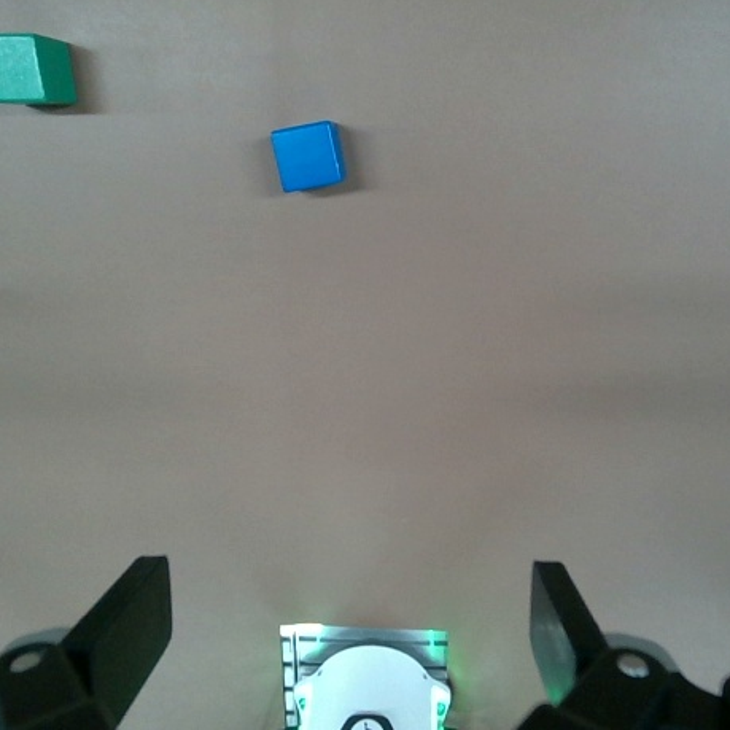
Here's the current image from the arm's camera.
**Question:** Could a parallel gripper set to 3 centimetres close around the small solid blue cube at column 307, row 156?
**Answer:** no

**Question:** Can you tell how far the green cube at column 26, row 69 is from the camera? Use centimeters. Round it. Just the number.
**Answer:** 48

